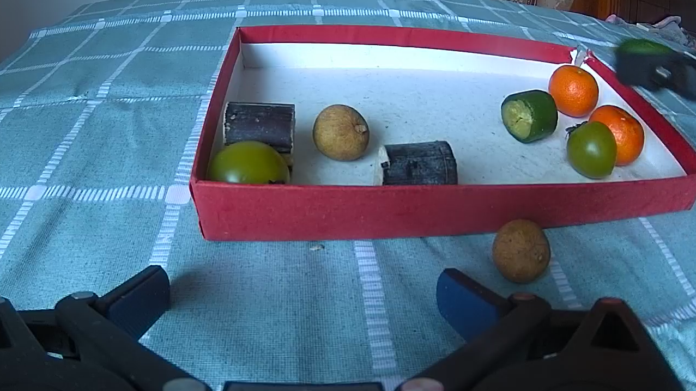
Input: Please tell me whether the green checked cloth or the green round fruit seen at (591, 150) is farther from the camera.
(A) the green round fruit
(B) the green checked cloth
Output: B
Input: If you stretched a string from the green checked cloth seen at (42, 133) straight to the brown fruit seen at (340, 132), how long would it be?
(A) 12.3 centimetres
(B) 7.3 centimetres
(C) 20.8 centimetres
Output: C
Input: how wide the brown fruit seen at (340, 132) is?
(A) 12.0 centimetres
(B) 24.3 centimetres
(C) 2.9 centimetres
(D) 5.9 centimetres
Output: C
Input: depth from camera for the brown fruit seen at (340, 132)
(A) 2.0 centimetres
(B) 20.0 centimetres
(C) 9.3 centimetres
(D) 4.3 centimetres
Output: B
